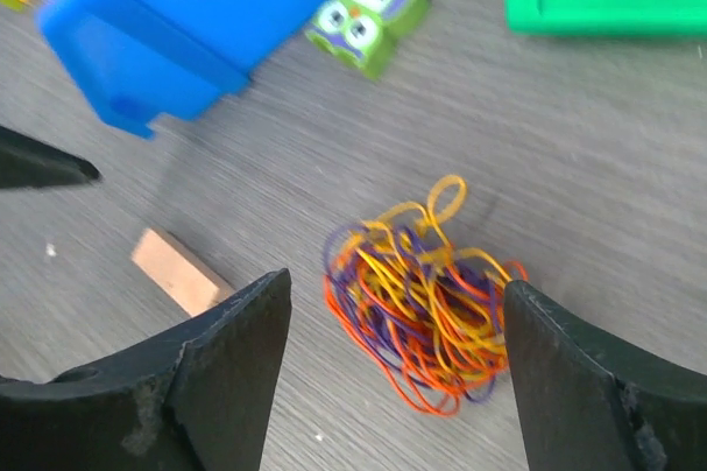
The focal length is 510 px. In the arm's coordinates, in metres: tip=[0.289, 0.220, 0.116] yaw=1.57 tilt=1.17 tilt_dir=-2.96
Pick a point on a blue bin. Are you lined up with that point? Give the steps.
Blue bin: at (163, 21)
Spot straight below the gripper: (477, 312)
Gap right in the image ≈ -0.145 m
Gap up in the image ≈ 0.150 m
Image right, in the arm's axes = (cos(yaw), sin(yaw)) = (cos(1.57), sin(1.57)) = (0.001, 1.000)
Image up, in the arm's axes = (-sin(yaw), cos(yaw)) = (-1.000, 0.001)
Move = gap right × image right + gap up × image up = -0.145 × (0.001, 1.000) + 0.150 × (-1.000, 0.001) = (-0.150, -0.145) m
New position = tip + move = (0.289, 0.220) + (-0.150, -0.145) = (0.139, 0.075) m
Distance to move = √((-0.150)² + (-0.145)²) = 0.209 m
Lined up (within 0.02 m)? 0.209 ≥ 0.02, so no
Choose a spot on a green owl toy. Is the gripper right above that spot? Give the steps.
Green owl toy: at (375, 7)
Spot straight below the gripper: (477, 312)
Gap right in the image ≈ -0.048 m
Gap up in the image ≈ 0.166 m
Image right, in the arm's axes = (cos(yaw), sin(yaw)) = (cos(1.57), sin(1.57)) = (0.001, 1.000)
Image up, in the arm's axes = (-sin(yaw), cos(yaw)) = (-1.000, 0.001)
Move = gap right × image right + gap up × image up = -0.048 × (0.001, 1.000) + 0.166 × (-1.000, 0.001) = (-0.166, -0.048) m
New position = tip + move = (0.289, 0.220) + (-0.166, -0.048) = (0.123, 0.172) m
Distance to move = √((-0.166)² + (-0.048)²) = 0.173 m
Lined up (within 0.02 m)? 0.173 ≥ 0.02, so no
